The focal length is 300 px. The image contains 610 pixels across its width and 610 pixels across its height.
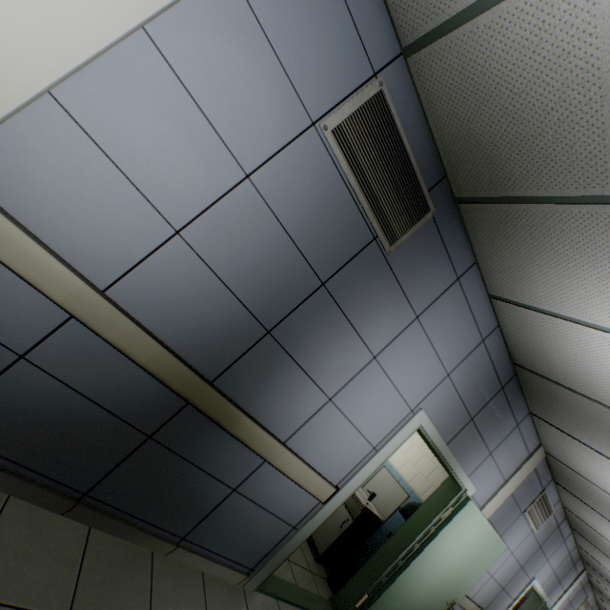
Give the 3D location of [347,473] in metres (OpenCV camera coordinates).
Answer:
(0.38, 1.52, 2.75)

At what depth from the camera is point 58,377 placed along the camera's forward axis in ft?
5.26

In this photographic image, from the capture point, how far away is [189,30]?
1.39 meters

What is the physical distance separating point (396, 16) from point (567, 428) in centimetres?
405

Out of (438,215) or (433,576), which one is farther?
(433,576)

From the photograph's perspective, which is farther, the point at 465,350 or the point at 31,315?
the point at 465,350

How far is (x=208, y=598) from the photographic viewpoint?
224cm

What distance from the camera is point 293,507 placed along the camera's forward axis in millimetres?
2604

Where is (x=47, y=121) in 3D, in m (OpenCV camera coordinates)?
(-1.10, -0.78, 1.30)

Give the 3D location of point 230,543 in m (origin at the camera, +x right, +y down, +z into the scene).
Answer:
(-0.60, 1.91, 2.44)

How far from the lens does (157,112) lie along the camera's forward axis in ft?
4.72

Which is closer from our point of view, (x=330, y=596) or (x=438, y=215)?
(x=438, y=215)

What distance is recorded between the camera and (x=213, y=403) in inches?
76.7

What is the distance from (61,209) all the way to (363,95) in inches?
67.1

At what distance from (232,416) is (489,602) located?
6529 mm

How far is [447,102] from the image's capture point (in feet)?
5.85

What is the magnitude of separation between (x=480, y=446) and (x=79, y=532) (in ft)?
12.5

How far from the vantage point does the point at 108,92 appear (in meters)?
1.35

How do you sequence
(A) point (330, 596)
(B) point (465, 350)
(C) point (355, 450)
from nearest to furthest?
(C) point (355, 450) → (B) point (465, 350) → (A) point (330, 596)

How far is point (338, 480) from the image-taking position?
2.73 m

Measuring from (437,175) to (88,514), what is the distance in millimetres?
3179

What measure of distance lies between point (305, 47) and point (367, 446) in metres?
2.92

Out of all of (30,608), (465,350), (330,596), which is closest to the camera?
(30,608)
